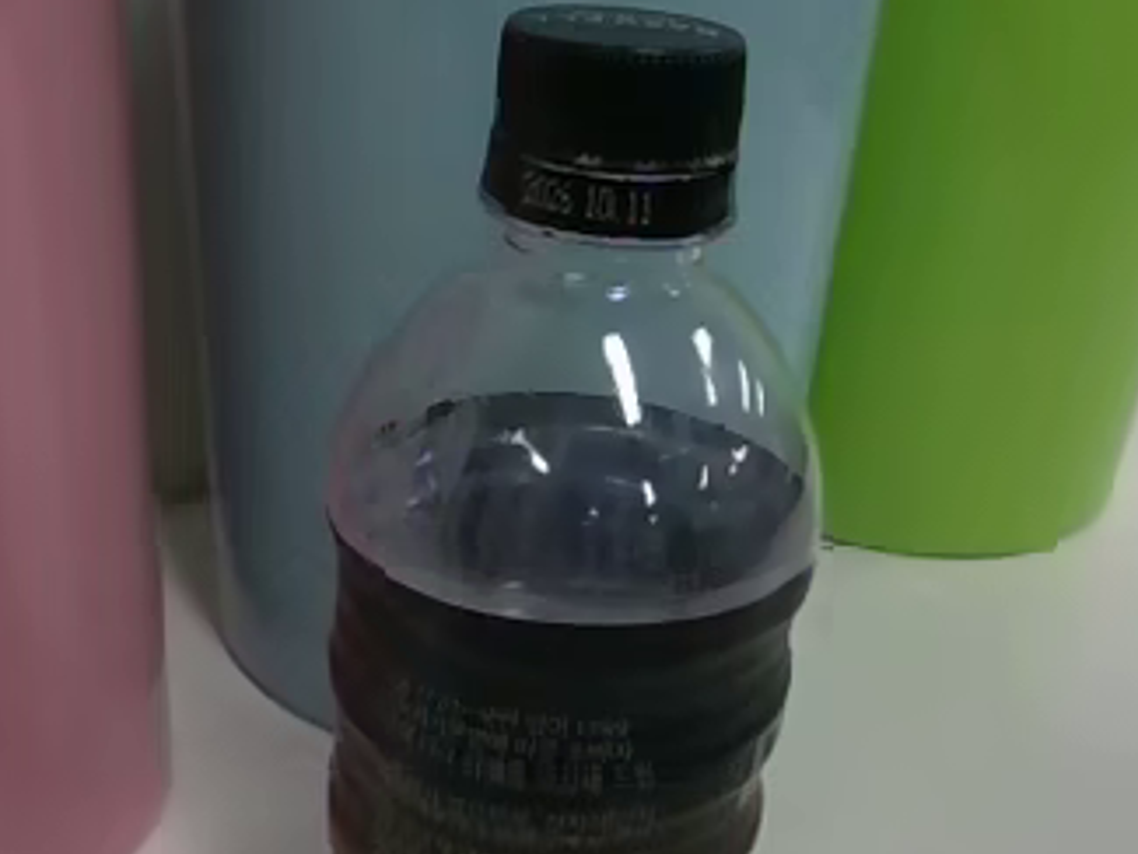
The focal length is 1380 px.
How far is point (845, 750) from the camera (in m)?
0.346
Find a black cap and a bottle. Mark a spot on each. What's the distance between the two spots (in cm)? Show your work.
Black cap: at (579, 120), depth ≈ 15.3 cm
Bottle: at (579, 533), depth ≈ 16.6 cm
Difference across the image ≈ 4.6 cm
Depth difference = 16.6 - 15.3 = 1.3 cm
Distance = √(difference across the image² + depth difference²) = √(4.6² + 1.3²) = 4.8 cm
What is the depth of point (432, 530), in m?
0.171
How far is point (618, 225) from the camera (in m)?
0.159
